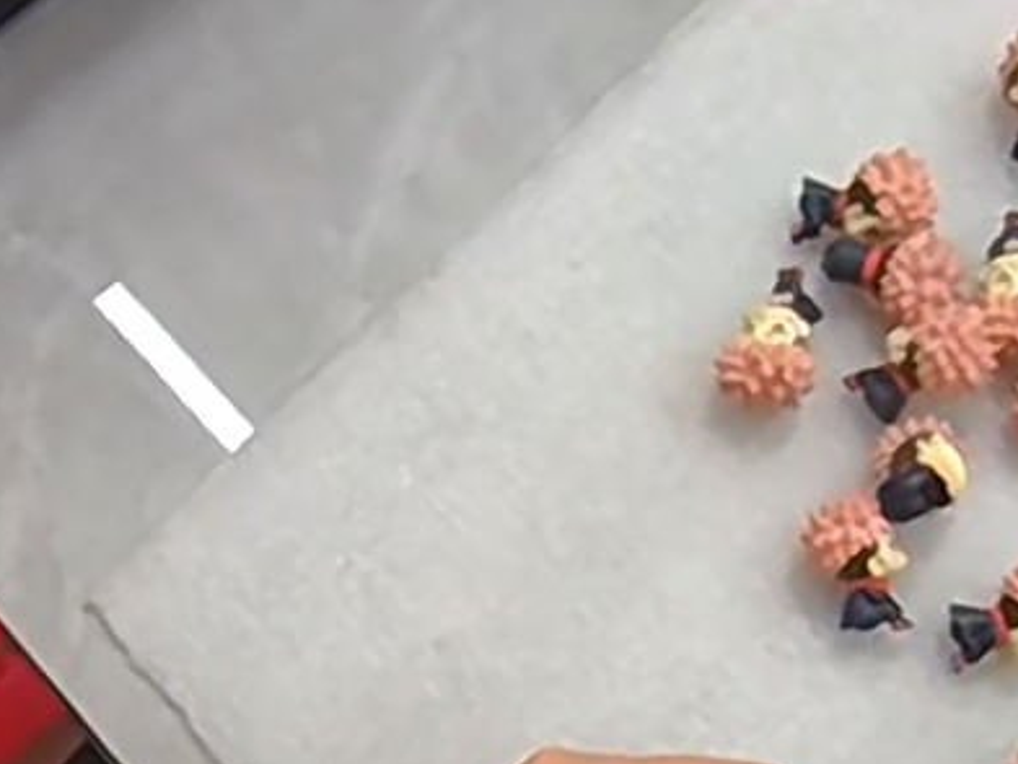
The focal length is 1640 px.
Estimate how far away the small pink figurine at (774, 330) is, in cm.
36.3
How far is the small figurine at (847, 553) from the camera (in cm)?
34.9
